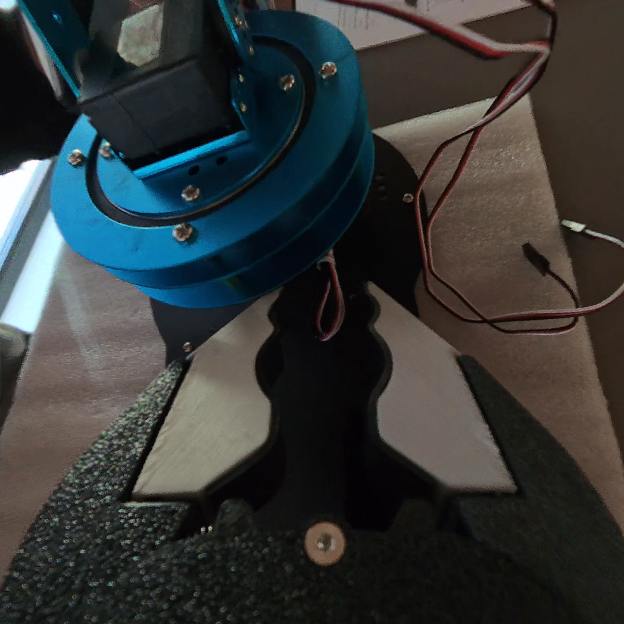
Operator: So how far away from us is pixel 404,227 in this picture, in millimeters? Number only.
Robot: 168
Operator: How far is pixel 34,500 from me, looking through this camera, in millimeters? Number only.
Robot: 191
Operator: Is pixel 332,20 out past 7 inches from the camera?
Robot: Yep.
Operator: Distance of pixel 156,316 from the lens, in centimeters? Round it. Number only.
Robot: 20
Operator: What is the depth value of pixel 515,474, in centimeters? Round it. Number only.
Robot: 6
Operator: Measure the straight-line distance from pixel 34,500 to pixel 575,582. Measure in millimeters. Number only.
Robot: 243
